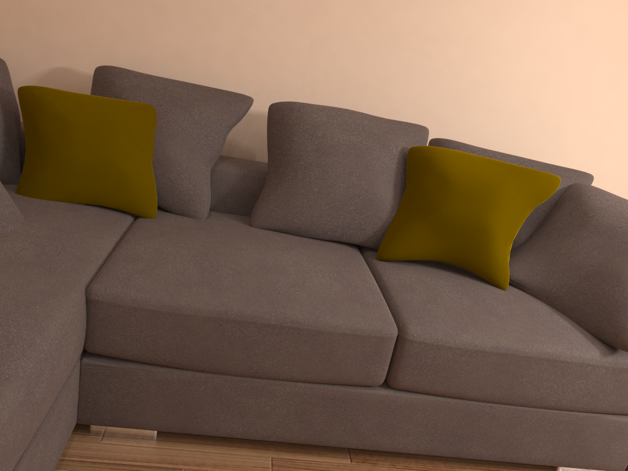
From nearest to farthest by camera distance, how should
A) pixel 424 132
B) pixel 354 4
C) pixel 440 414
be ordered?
pixel 440 414
pixel 424 132
pixel 354 4

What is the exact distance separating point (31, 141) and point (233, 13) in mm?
1171

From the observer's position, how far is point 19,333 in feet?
4.39

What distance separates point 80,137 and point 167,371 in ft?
3.45

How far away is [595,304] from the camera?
2010 millimetres

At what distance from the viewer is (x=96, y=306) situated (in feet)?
5.39

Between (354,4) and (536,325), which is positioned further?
(354,4)

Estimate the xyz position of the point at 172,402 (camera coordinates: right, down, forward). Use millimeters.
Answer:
(-464, 548, 1785)

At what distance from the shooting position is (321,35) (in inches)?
111

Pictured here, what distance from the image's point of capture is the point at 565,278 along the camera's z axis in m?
2.12

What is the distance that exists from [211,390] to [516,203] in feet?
4.60

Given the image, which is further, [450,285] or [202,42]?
[202,42]

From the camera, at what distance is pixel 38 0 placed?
2.64 metres

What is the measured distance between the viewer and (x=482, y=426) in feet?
6.37

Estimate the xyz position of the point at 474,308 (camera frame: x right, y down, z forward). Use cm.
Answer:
(59, 27, 199)

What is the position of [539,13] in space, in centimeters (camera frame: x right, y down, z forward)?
(120, -118, 288)

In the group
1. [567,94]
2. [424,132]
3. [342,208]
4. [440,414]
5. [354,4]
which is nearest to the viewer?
[440,414]

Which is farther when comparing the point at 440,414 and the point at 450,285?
the point at 450,285

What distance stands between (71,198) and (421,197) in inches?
56.7

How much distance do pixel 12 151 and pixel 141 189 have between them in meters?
0.60

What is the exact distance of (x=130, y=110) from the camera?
2327 millimetres

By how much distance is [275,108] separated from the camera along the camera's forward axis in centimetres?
249

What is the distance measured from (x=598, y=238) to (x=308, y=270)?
115 cm
